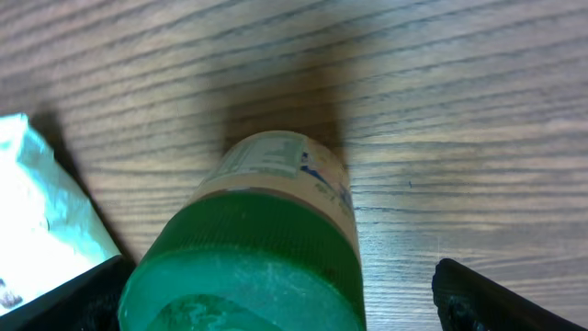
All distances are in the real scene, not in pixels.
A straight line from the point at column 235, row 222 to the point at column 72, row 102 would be 12.9 centimetres long.
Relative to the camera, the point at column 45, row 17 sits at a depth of 13.1 centimetres.
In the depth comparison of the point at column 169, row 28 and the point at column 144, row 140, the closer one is the point at column 169, row 28.
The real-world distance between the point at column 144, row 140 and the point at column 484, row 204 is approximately 17.2 centimetres.
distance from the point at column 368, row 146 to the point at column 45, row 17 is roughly 15.6 centimetres
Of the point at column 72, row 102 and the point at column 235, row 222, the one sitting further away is the point at column 72, row 102.
